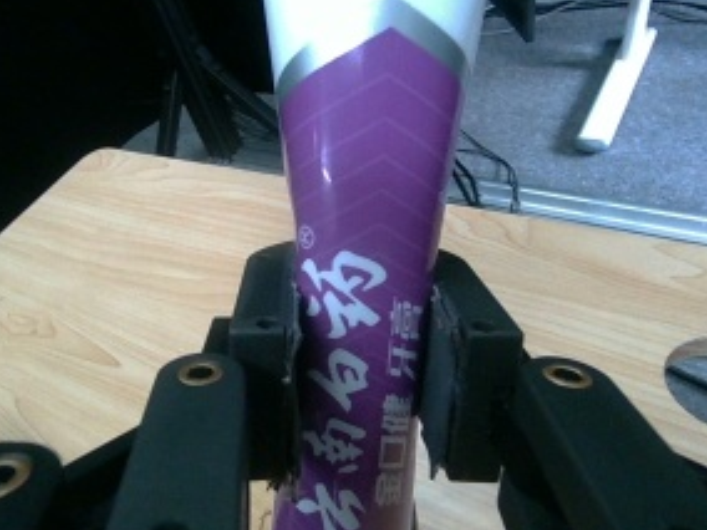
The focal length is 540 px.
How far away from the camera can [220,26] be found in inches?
54.10

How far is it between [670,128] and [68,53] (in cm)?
134.0

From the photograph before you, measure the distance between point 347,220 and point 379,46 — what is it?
0.024 m

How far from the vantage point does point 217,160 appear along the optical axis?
1.543 metres

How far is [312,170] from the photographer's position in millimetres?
80

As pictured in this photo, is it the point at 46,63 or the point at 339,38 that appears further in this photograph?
the point at 46,63

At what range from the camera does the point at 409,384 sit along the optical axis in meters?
0.088

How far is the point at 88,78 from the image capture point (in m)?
1.181

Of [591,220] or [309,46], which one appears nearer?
[309,46]

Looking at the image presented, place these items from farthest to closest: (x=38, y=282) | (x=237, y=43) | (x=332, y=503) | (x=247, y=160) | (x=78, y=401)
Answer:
(x=247, y=160) → (x=237, y=43) → (x=38, y=282) → (x=78, y=401) → (x=332, y=503)

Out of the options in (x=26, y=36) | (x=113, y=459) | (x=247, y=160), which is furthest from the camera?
(x=247, y=160)

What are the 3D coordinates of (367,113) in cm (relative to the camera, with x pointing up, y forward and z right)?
(2.1, 7.6, 0.2)

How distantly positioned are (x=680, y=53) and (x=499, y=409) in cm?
168.8

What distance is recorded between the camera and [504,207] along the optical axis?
3.973ft

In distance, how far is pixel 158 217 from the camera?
44.1 centimetres

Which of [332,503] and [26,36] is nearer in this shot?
[332,503]

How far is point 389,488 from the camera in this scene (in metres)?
0.089

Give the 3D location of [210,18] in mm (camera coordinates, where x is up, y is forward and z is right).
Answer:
(636, 1360, -369)

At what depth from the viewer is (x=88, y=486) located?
62 millimetres

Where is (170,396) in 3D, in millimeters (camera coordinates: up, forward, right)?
(-16, 65, -23)

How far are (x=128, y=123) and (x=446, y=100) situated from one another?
141.1 centimetres
